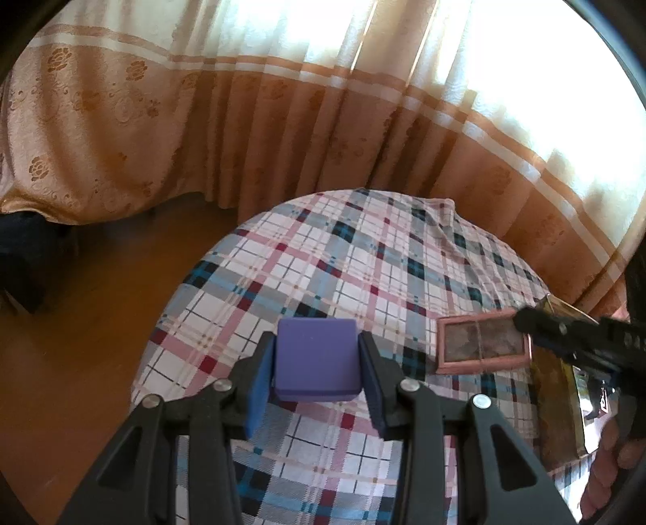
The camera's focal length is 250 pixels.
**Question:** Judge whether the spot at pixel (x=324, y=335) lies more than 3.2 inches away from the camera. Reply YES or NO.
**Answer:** YES

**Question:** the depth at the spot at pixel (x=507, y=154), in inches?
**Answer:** around 15.2 inches

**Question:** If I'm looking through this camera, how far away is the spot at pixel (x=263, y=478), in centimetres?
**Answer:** around 8.4 centimetres

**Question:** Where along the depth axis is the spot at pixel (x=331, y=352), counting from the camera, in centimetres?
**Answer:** around 10.8 centimetres

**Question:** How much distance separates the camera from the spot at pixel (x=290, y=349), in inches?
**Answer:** around 4.2 inches

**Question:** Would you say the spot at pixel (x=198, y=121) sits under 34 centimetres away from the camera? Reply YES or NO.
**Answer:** NO

